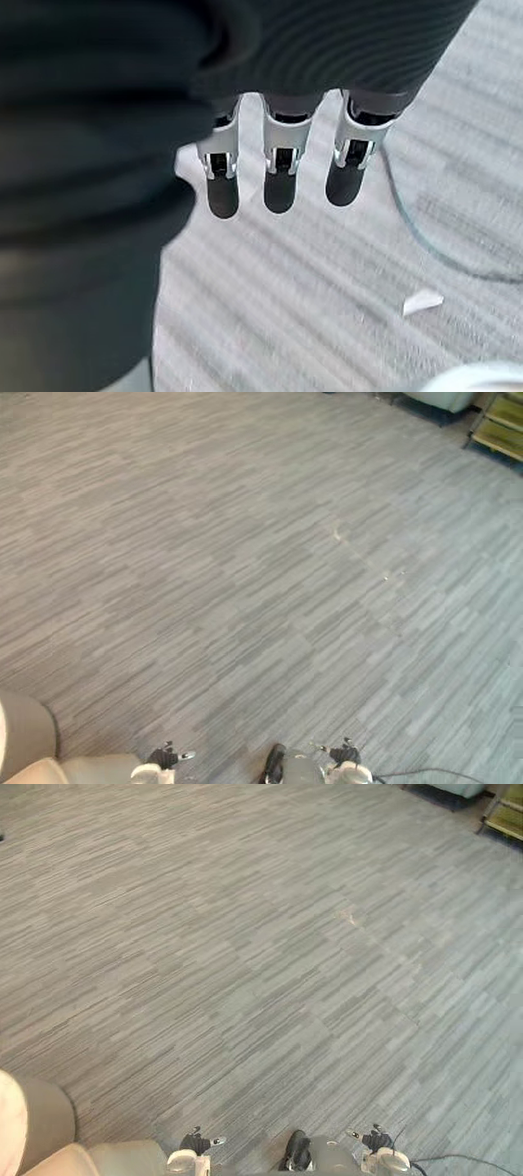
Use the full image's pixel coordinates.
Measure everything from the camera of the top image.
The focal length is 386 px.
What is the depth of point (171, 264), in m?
0.645
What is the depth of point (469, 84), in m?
0.562
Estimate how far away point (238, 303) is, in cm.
59.3
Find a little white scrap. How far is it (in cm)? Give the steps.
Pixel: (423, 301)
Edge pixels: (402, 307), (439, 294)
Size in the image = sqrt((439 - 402)^2 + (307 - 294)^2) = 39 px
Real size: about 4.9 cm
Distance from the camera = focal length * real size / size in the image = 386 * 4.9 / 39 = 48.5 cm
